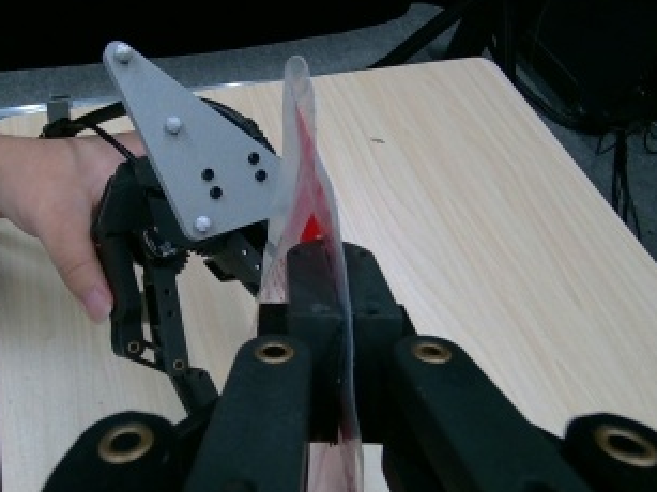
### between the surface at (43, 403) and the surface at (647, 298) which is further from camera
surface at (647, 298)

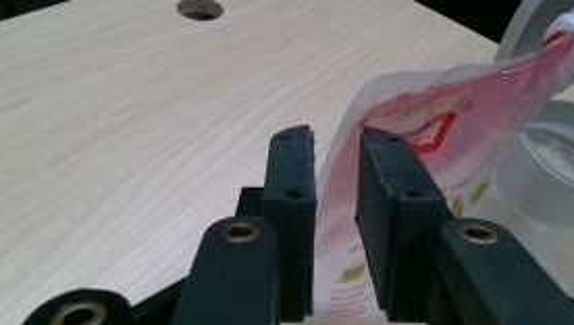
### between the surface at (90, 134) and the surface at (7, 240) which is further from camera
surface at (90, 134)

